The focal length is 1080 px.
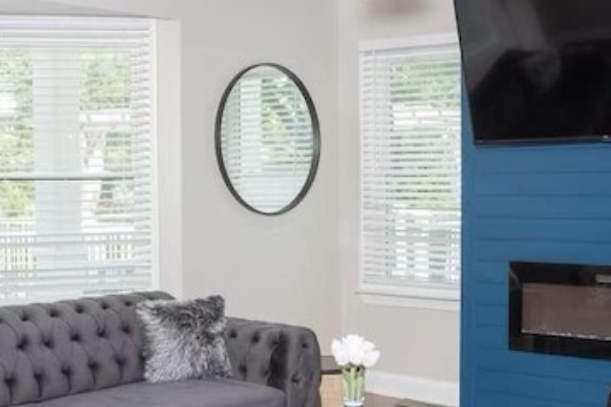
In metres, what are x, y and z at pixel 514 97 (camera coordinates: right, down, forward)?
(1.09, -0.55, 5.66)

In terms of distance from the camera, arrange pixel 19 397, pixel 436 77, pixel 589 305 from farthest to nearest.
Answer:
pixel 436 77 → pixel 589 305 → pixel 19 397

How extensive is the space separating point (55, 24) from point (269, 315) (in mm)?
2130

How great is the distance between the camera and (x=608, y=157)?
546cm

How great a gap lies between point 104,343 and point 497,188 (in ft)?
7.47

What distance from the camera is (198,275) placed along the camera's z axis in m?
6.12

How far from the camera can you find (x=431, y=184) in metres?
6.60

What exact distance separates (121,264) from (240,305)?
2.61 feet

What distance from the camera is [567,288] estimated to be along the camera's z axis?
18.4ft

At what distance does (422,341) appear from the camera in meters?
6.66

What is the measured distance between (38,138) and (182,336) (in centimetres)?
146

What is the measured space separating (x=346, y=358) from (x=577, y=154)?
92.9 inches

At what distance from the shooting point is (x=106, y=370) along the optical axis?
501 cm

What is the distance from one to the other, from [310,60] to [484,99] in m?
1.42

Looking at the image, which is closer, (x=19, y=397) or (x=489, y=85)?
(x=19, y=397)

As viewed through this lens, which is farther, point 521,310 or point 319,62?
point 319,62

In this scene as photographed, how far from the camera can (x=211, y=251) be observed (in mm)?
6198

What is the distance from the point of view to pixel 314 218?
22.4ft

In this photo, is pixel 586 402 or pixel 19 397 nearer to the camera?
pixel 19 397

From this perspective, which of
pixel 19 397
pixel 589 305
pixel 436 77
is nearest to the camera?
pixel 19 397

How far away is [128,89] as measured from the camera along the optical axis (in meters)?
6.00

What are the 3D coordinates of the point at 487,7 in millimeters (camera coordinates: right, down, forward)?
(930, -999, 5566)

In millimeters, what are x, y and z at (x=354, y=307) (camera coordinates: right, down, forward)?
(320, 674, 7003)
